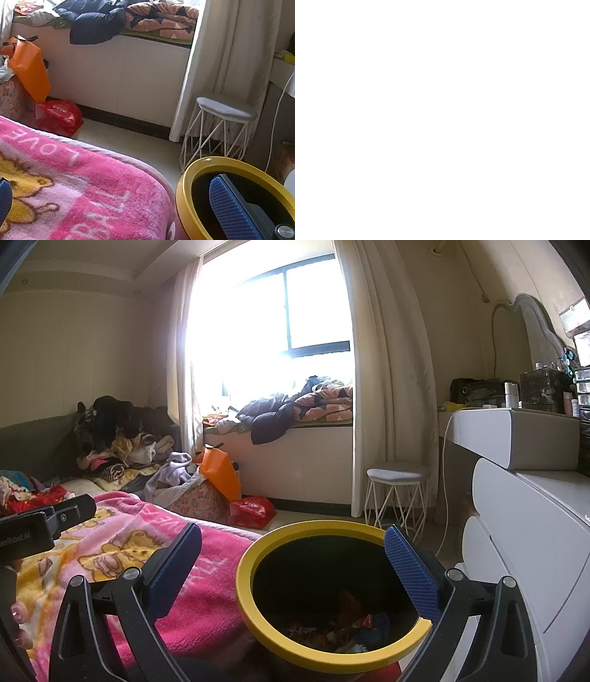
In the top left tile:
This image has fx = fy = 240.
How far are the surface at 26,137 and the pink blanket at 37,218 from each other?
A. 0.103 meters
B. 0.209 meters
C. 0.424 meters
B.
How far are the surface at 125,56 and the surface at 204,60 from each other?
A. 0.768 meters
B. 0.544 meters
B.
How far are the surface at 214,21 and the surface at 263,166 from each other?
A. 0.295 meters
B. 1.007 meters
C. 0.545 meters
B.
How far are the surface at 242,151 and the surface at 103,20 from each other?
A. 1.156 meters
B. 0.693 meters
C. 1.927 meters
A.
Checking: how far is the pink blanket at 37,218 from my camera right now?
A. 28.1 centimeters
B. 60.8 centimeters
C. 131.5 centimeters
A.
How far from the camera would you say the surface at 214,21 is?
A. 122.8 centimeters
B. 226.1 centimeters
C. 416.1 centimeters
A.
